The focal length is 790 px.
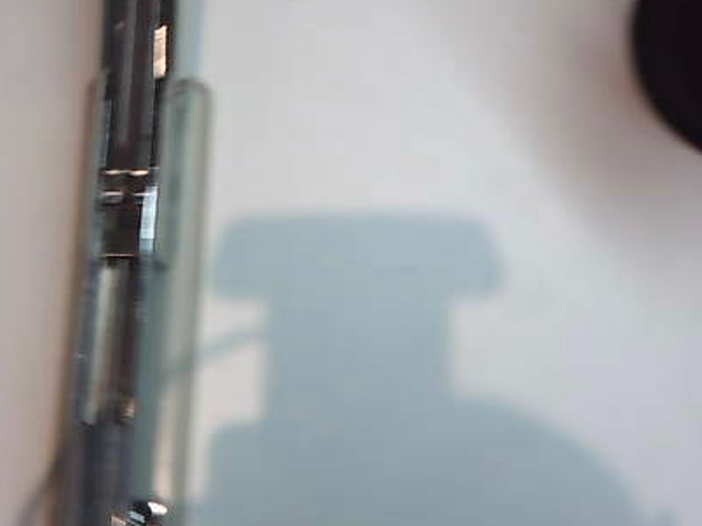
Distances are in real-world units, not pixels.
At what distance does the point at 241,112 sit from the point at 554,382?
0.414 feet

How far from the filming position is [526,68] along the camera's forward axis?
25.4 centimetres

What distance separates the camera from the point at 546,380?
0.242 meters

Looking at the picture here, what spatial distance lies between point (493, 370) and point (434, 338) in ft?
0.066

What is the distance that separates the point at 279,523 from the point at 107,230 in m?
0.097

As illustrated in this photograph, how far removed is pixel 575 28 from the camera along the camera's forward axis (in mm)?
257

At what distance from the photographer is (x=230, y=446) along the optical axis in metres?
0.231

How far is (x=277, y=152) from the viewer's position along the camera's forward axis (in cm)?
24.3

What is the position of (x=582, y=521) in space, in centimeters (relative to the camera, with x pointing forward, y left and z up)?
(23.8, -6.8, -7.6)

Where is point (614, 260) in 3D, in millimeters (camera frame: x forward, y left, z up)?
(249, -81, 1)

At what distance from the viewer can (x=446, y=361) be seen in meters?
0.240

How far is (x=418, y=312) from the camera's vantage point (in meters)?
0.241

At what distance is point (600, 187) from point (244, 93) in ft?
0.377

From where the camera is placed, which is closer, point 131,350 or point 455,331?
point 131,350

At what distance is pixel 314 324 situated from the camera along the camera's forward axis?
0.237 metres

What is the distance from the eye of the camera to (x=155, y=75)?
222 millimetres

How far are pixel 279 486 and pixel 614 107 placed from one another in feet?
0.515

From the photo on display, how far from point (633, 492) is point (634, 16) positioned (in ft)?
0.490

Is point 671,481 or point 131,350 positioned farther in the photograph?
point 671,481

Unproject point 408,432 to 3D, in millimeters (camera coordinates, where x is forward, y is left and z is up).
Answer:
(236, -17, -50)
